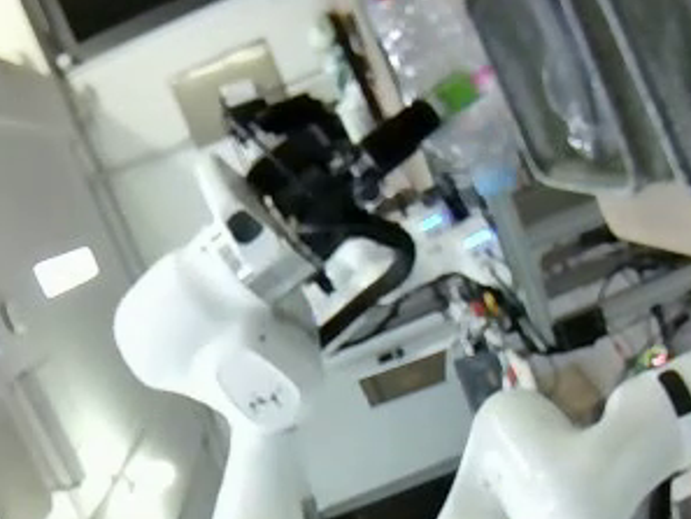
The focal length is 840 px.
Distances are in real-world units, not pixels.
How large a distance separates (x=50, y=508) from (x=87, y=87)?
3580 millimetres

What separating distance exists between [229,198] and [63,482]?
10.084 ft

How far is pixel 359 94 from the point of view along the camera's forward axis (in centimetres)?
250.0

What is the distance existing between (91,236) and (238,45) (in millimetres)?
1781

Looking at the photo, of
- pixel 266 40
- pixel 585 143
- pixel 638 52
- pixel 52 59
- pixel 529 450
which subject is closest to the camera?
pixel 638 52

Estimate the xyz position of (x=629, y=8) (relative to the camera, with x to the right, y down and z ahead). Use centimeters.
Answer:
(19.9, -17.6, 55.5)

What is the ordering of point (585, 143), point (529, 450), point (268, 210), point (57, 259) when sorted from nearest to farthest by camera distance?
1. point (268, 210)
2. point (529, 450)
3. point (585, 143)
4. point (57, 259)

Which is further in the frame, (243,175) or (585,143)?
(585,143)

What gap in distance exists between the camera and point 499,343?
2.503 metres

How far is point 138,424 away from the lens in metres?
4.677

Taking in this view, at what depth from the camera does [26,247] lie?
430.8cm

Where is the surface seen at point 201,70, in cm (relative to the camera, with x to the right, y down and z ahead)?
(-101.9, -138.5, 605.5)

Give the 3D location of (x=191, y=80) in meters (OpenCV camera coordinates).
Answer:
(-1.088, -1.318, 6.054)

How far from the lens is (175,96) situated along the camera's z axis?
604.5cm

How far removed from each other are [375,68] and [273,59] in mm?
3941

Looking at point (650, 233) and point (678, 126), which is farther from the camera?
point (650, 233)

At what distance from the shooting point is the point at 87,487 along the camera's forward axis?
11.873ft

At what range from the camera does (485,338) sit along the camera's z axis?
2646 millimetres

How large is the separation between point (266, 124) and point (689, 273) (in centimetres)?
207.0

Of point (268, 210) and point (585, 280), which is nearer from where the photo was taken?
point (268, 210)

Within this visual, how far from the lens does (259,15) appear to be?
609.8 cm

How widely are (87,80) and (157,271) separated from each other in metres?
5.576

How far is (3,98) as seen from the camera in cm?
505.1
